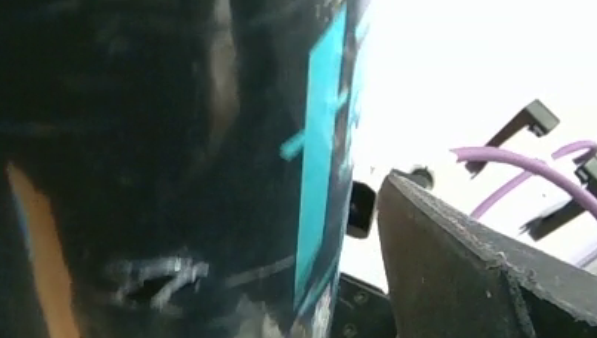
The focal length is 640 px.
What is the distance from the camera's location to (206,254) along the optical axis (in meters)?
0.080

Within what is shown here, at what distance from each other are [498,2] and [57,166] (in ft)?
2.429

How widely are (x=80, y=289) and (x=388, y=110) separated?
74.6 cm

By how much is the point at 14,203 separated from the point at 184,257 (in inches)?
0.84

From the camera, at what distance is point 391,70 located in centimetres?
78.5

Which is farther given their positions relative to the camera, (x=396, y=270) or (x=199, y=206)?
(x=396, y=270)

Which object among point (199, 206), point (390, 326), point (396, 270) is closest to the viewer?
point (199, 206)

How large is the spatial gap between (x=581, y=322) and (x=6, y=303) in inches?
2.84

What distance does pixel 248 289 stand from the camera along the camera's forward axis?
0.088 metres

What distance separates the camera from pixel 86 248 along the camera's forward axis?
0.074 meters

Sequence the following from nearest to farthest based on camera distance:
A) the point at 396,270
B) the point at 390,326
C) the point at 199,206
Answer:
the point at 199,206, the point at 396,270, the point at 390,326

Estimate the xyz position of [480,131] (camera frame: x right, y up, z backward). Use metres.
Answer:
(0.216, 0.047, -0.808)

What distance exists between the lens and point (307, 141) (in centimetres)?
7.8

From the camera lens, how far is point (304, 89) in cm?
7.3

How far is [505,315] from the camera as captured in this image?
0.095 m

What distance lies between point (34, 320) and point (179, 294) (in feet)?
0.070

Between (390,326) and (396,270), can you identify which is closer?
(396,270)

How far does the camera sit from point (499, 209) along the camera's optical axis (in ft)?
1.649

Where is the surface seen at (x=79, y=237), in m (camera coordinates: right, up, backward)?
(-0.026, -0.008, -0.073)

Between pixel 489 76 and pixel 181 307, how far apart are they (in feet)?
2.437

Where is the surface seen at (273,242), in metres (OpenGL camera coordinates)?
(-0.004, -0.009, -0.085)

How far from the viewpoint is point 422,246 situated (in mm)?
127

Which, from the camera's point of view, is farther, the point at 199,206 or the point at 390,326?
the point at 390,326
